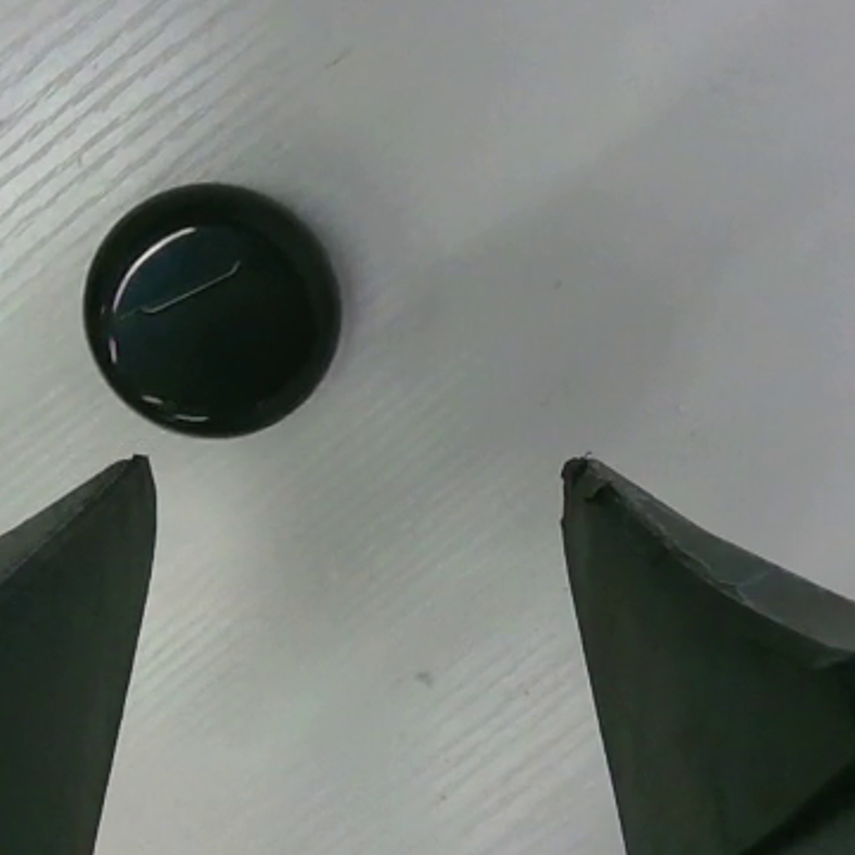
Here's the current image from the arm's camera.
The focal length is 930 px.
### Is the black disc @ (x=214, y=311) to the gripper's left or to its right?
Left.

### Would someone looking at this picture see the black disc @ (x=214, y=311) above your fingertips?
Yes.

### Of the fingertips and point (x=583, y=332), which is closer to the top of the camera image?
Point (x=583, y=332).

